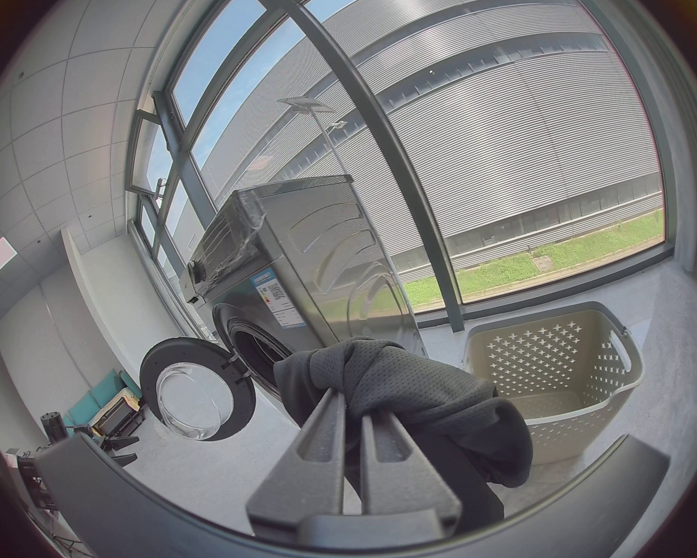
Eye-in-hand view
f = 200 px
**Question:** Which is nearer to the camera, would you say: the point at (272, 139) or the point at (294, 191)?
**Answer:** The point at (294, 191).

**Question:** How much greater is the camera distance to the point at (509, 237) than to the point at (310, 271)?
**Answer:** 42.7 cm.

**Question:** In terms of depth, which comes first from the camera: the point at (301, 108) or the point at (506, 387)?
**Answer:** The point at (506, 387).

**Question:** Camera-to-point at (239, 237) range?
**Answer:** 27.1 cm.

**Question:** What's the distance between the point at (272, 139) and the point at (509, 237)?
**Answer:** 137.6 cm.

